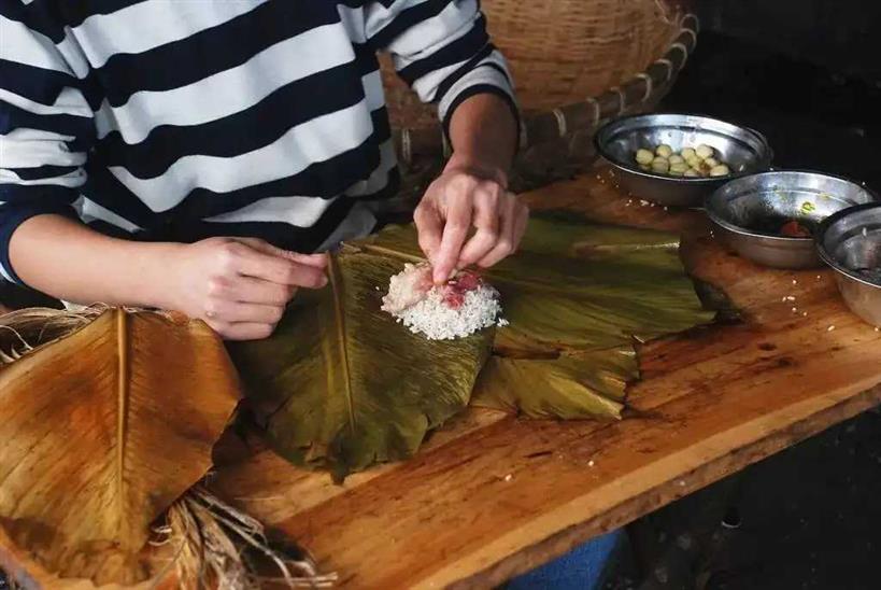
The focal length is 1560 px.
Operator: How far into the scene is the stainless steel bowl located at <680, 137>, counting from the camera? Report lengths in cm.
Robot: 153.7
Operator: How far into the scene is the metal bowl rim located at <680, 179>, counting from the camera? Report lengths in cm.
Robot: 140.2
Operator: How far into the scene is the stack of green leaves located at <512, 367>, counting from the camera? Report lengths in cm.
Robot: 119.4
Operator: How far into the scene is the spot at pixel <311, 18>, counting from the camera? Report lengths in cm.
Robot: 136.9
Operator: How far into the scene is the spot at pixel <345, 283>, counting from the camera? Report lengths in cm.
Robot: 127.6
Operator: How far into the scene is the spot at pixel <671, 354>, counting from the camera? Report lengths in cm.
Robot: 121.9
